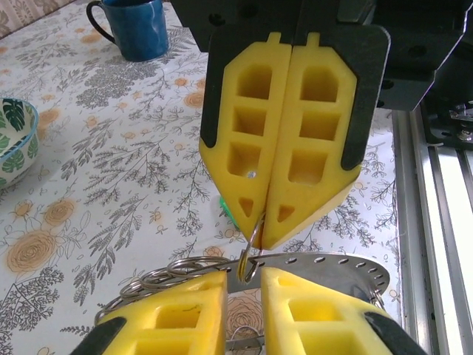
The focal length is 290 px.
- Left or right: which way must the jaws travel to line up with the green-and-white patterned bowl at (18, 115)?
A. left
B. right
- A.
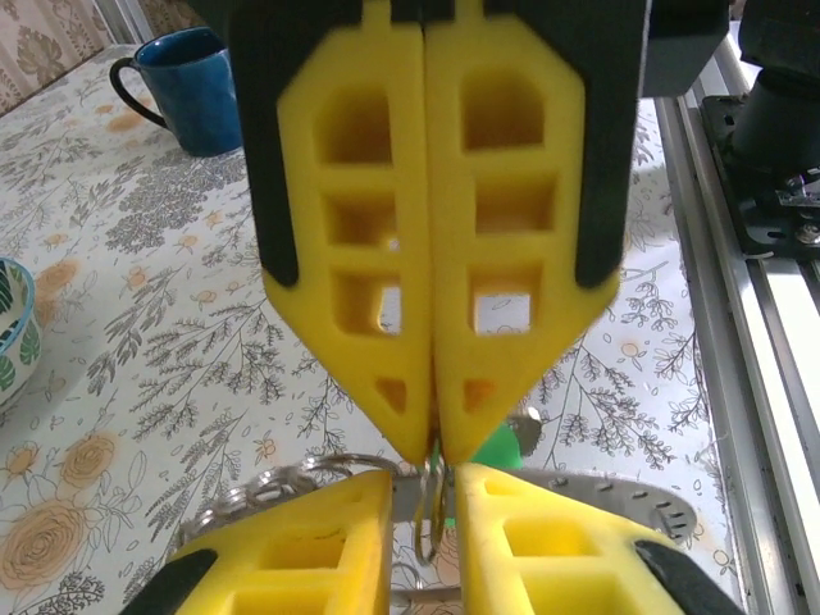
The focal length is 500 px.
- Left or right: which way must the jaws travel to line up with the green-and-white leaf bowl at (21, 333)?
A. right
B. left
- B.
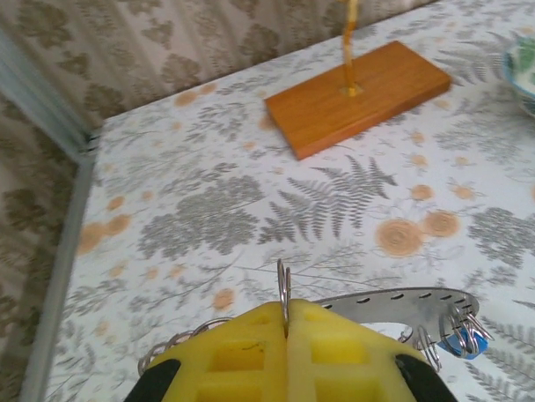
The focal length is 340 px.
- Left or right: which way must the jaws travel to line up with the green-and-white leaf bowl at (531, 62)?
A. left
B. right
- B.
